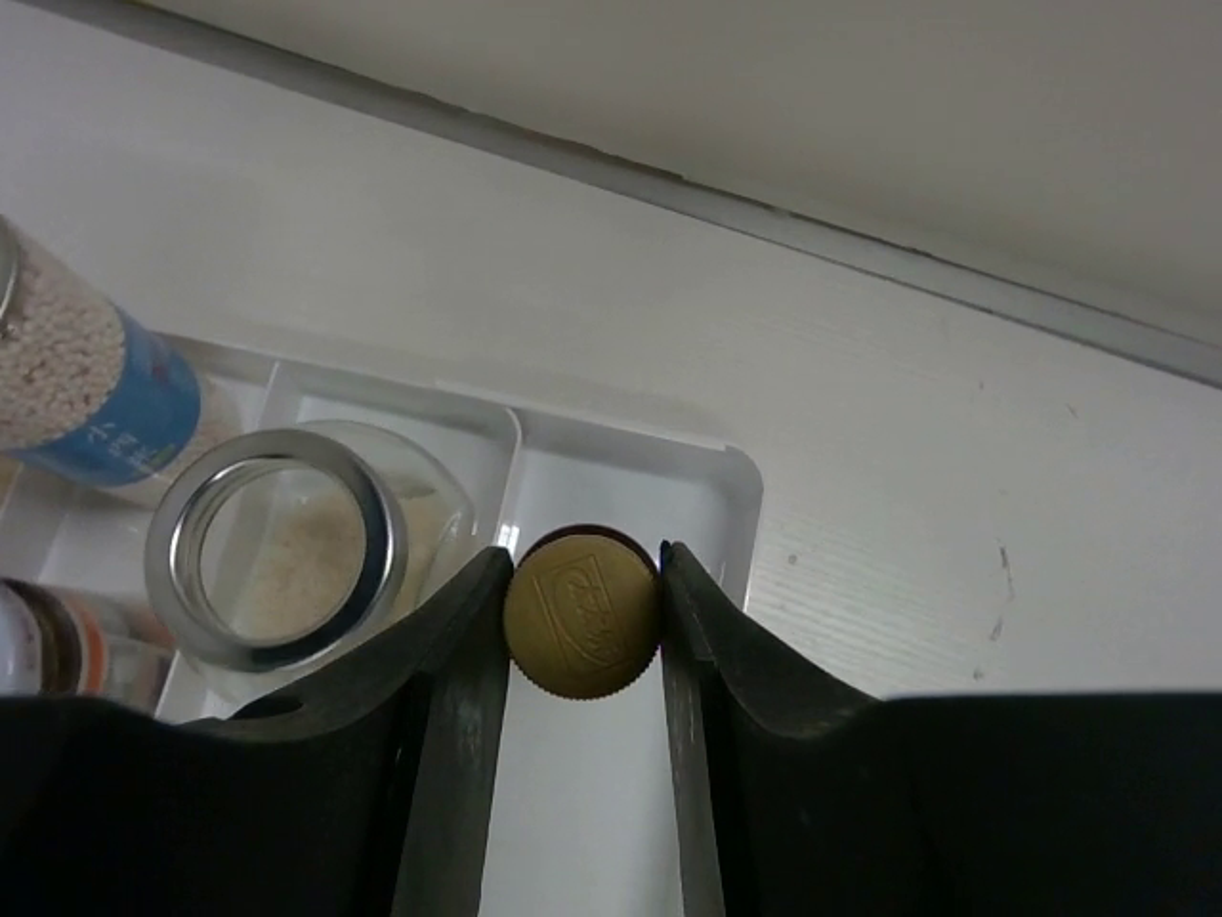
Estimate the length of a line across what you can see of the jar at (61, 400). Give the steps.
True size ≈ 5.3 cm
Edge pixels: (19, 456), (127, 315)
Size in the image = √((127 - 19)² + (456 - 315)²) = 178 px
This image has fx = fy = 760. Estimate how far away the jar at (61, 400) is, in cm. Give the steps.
Depth = focal length · true size / size in the image = 760 · 5.3 / 178 = 22.6 cm
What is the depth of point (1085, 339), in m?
0.375
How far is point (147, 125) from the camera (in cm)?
36.3
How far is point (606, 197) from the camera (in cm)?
37.2
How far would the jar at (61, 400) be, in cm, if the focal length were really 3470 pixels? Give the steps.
Depth = focal length · true size / size in the image = 3470 · 5.3 / 178 = 103.3 cm
